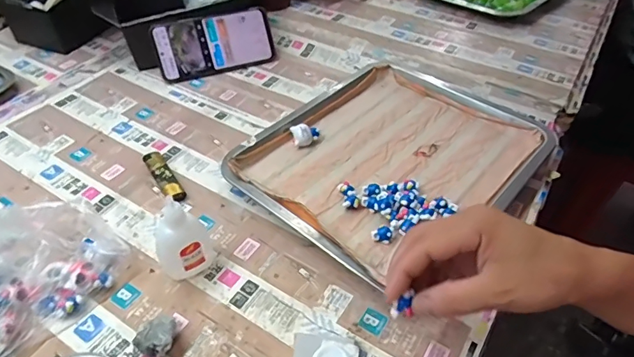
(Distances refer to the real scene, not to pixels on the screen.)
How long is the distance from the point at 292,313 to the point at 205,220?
0.137 m

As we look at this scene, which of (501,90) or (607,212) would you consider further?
(607,212)

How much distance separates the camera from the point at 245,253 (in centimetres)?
42.5

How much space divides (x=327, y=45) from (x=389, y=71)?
111 mm

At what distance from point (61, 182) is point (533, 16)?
676 millimetres

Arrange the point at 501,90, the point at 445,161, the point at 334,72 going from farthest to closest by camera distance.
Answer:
the point at 334,72 → the point at 501,90 → the point at 445,161

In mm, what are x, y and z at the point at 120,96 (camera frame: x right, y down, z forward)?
(-260, -108, 597)

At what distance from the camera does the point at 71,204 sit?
1.309 ft

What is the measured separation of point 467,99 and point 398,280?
33.8 cm

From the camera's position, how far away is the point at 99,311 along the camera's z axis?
378 mm

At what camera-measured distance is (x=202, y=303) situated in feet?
1.264

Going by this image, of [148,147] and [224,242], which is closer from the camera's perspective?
[224,242]

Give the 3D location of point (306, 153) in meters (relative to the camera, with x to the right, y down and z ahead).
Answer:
(-0.012, -0.029, 0.518)

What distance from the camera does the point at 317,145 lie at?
20.73 inches

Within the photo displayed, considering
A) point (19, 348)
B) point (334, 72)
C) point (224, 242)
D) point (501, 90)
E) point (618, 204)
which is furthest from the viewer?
point (618, 204)

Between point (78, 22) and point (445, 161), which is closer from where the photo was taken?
point (445, 161)

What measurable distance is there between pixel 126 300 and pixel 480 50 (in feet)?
1.772

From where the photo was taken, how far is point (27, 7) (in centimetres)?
61.6

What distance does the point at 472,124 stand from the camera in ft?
1.798

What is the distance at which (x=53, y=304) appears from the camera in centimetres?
37.2

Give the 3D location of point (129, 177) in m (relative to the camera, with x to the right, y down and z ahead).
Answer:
(-0.206, -0.001, 0.495)

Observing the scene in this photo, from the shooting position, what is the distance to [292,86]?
0.618 metres

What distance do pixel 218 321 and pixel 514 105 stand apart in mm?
426
